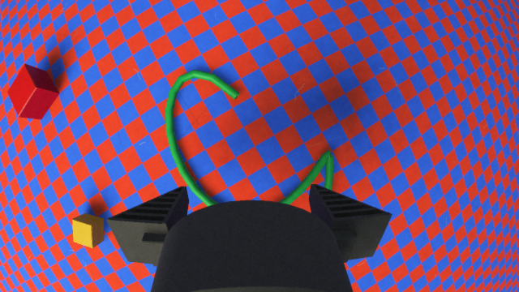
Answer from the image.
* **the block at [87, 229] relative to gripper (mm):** left: 133 / down: 41 / back: 1
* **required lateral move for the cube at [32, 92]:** left
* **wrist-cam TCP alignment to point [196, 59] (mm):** left: 40 / up: 67
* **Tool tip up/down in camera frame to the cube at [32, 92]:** up
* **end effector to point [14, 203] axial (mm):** 21
